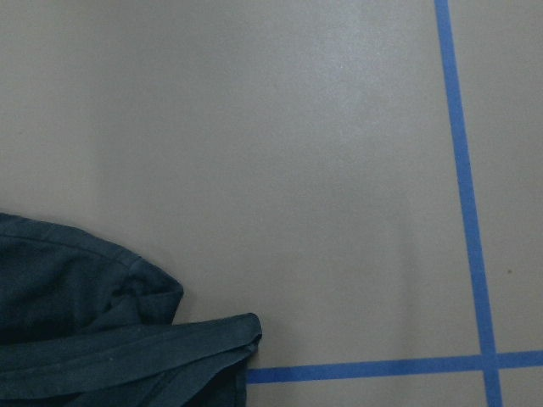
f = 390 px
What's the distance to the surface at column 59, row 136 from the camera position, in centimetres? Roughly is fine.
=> Roughly 30 centimetres from the viewpoint.
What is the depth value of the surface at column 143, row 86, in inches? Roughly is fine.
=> Estimated at 12 inches.
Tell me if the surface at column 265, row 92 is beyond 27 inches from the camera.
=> no
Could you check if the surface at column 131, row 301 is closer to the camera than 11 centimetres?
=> no
